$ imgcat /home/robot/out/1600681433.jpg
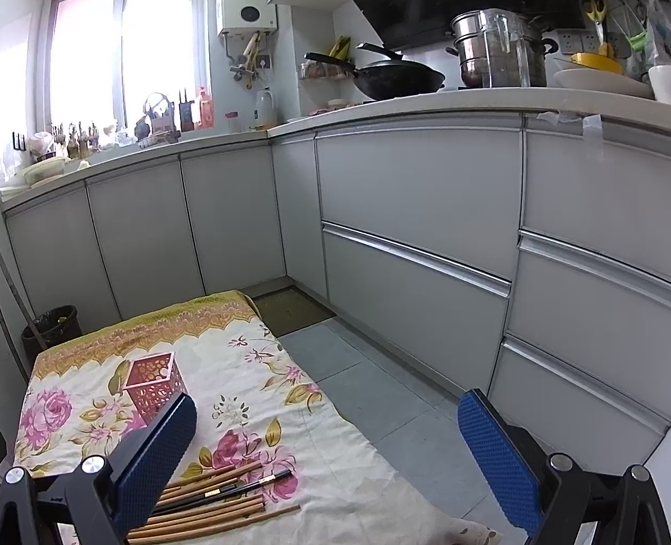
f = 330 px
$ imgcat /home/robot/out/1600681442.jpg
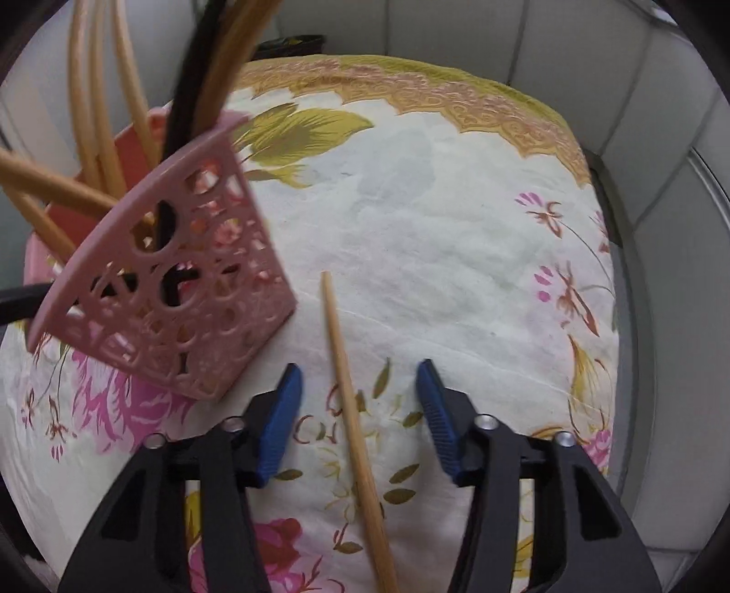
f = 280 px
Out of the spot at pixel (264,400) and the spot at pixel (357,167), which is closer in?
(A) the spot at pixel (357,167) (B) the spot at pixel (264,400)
B
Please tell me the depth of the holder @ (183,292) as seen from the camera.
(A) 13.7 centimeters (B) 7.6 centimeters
B
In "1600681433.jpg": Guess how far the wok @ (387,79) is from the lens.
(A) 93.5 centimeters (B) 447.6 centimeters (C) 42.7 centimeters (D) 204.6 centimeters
A
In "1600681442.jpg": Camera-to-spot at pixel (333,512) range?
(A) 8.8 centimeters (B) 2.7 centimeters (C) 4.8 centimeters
A
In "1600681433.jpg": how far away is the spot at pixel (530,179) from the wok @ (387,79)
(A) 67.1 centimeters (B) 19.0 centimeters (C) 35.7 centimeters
A
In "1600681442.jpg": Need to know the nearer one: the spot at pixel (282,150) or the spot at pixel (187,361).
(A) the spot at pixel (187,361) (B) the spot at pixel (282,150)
A
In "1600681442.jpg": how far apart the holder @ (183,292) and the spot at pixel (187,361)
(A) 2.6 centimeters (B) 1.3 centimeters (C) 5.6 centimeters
A
